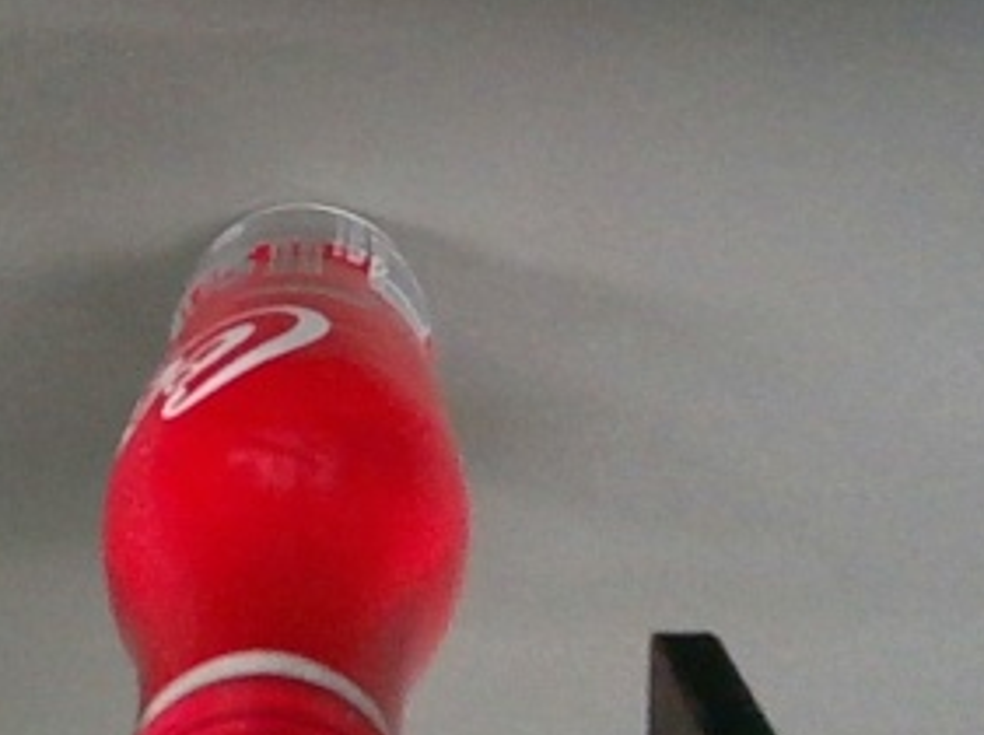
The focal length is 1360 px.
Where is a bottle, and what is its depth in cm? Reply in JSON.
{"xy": [285, 526], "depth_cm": 15.6}
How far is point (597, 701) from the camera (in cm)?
31.2
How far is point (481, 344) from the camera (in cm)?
29.6
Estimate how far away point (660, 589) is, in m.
0.31
